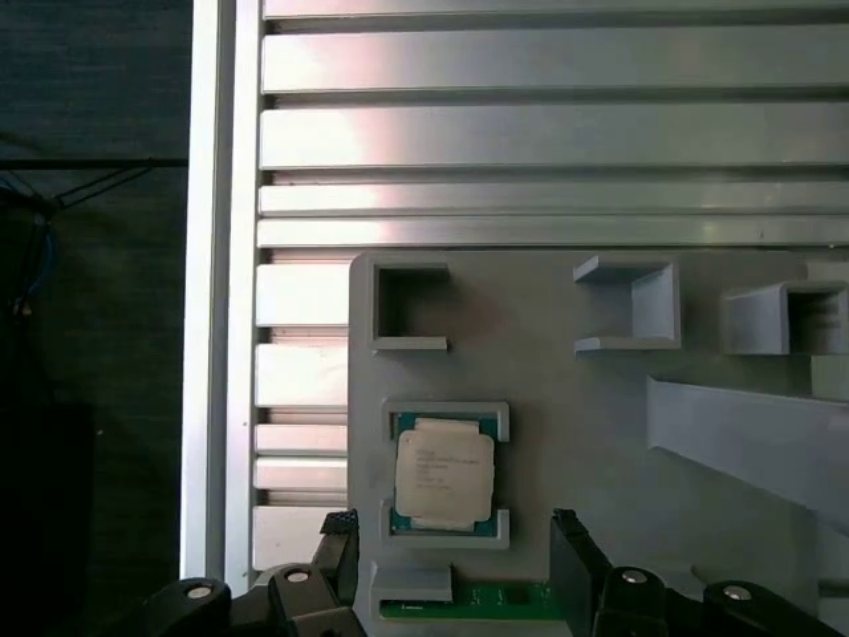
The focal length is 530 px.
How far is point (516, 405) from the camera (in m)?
0.248
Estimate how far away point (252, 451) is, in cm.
26.0
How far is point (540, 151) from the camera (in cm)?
26.0
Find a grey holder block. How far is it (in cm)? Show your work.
Pixel: (809, 331)
Edge pixels: (785, 282), (785, 354)
Size in pixels = 354 - 282 = 72 px
Actual size ≈ 2.9 cm
Depth = focal length · actual size / size in pixels = 530 · 2.9 / 72 = 21.3 cm
